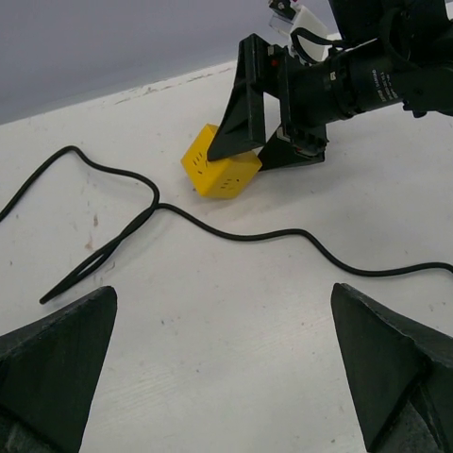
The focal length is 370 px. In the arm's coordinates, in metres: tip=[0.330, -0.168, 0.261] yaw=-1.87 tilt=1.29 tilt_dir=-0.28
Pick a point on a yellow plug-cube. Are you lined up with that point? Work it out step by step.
Yellow plug-cube: at (223, 178)
Going straight down, the gripper lands at: (249, 360)
Error right in the picture: about -0.026 m
Error up in the picture: about 0.187 m
Picture right, in the arm's axes = (cos(yaw), sin(yaw)) = (cos(-1.87), sin(-1.87)) = (-0.295, -0.956)
Picture up, in the arm's axes = (-sin(yaw), cos(yaw)) = (0.956, -0.295)
Move = error right * picture right + error up * picture up = -0.026 * (-0.295, -0.956) + 0.187 * (0.956, -0.295) = (0.186, -0.030) m
Goal = tip + move = (0.330, -0.168) + (0.186, -0.030) = (0.516, -0.198) m
Length of the move = sqrt(0.186^2 + (-0.030)^2) = 0.188 m
Lined up (within 0.02 m)? 0.188 >= 0.02, so no
